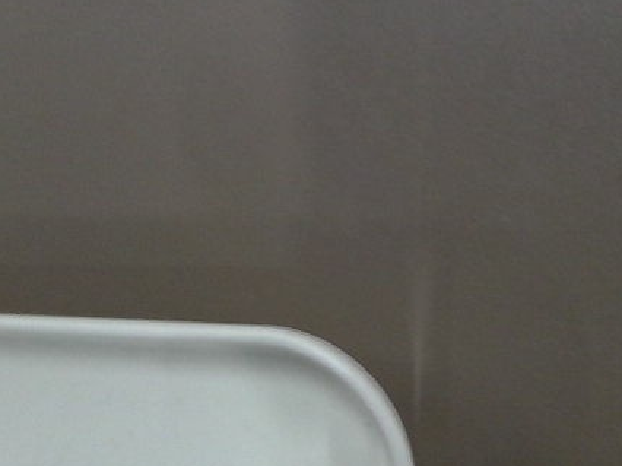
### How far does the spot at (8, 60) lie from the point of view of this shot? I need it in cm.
Its depth is about 20 centimetres.

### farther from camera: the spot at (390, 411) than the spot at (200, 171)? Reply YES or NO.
NO.

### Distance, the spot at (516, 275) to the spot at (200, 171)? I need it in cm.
The distance is about 9 centimetres.

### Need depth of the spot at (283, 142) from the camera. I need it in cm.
It's roughly 18 centimetres from the lens.

